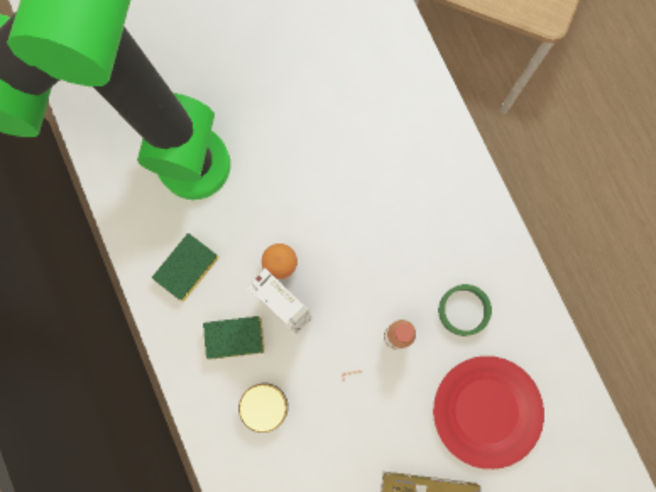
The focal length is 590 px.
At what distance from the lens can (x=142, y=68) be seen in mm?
764

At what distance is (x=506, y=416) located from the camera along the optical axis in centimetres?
102.6

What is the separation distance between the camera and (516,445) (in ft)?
3.309

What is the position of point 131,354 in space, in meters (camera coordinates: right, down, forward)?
(-0.592, 0.328, 1.752)

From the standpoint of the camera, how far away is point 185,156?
0.950 m

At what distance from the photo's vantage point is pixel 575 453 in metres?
1.015

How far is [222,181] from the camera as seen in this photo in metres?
1.101

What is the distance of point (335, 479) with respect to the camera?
3.310ft

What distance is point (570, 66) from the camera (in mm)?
2029

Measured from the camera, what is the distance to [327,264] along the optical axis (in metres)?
1.089
